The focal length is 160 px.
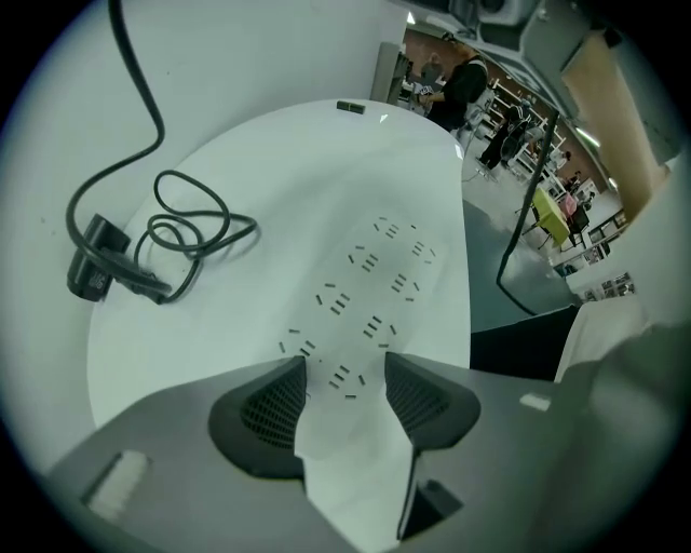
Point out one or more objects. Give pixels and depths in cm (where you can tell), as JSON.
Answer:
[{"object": "dryer", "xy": [92, 271]}, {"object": "white power strip", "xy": [373, 282], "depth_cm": 13.8}]

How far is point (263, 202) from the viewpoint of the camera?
0.602 ft

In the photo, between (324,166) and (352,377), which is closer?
(352,377)

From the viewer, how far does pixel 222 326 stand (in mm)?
130

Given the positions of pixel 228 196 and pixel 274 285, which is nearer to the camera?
pixel 274 285

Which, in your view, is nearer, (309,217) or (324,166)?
(309,217)

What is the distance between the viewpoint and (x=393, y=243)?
0.508 ft

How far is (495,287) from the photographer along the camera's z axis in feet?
3.501

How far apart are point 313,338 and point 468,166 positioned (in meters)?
3.334

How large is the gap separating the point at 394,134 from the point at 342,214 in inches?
11.36

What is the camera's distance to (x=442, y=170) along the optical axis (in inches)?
9.90

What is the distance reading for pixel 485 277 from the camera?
3.593 ft

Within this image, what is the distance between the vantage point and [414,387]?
0.214ft

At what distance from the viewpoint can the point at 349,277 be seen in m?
0.139

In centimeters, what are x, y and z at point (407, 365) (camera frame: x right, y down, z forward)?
(3.2, 4.7, 7.5)

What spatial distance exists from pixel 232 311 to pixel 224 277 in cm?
3.9

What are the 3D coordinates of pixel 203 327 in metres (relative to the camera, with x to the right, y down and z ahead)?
(-0.139, 0.052, 0.126)

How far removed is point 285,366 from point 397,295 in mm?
103
